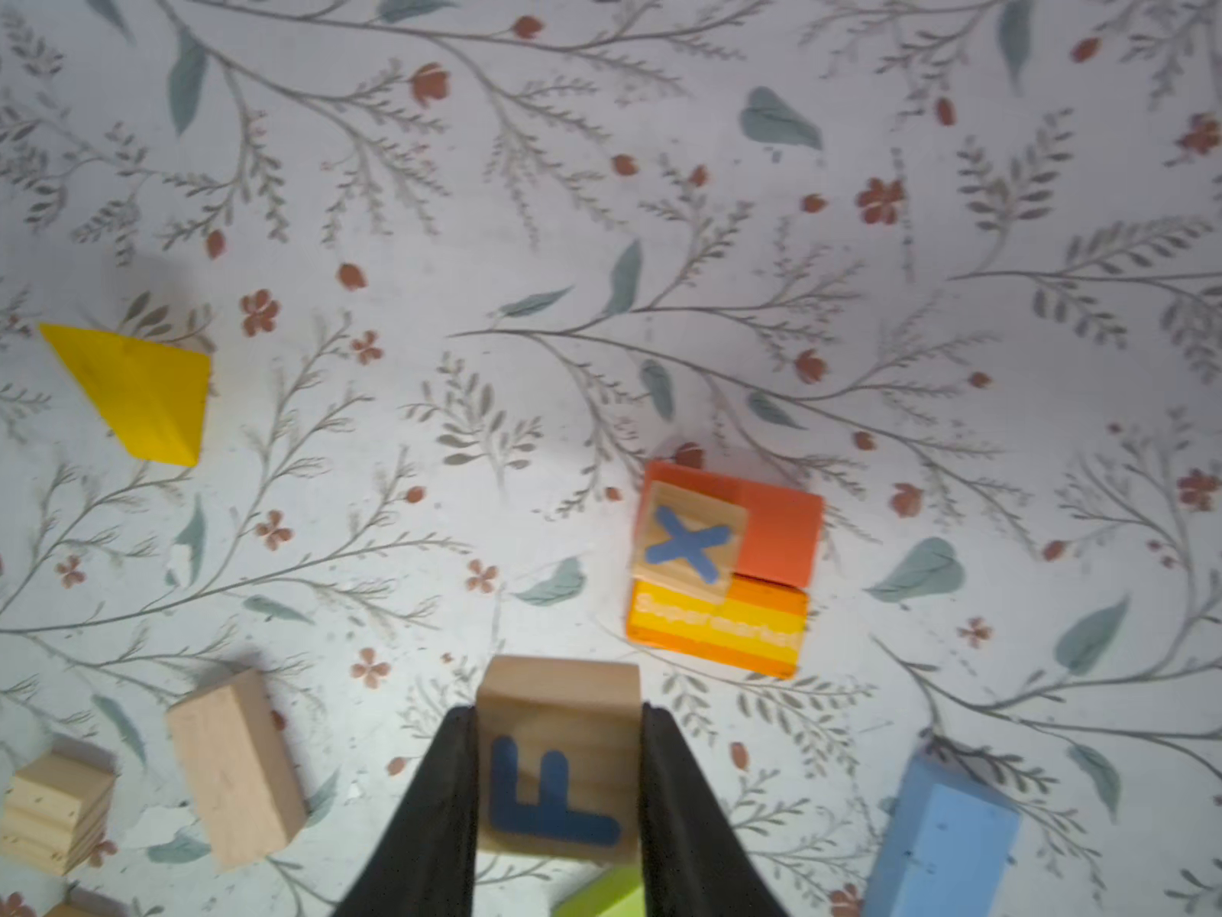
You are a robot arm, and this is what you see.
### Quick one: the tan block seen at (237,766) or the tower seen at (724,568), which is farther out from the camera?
The tan block.

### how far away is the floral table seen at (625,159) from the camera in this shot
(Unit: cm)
19.1 cm.

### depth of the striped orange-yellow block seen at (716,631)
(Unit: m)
0.173 m.

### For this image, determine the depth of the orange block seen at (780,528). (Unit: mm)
172 mm.

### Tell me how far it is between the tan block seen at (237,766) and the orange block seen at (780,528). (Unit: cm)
20.9 cm.

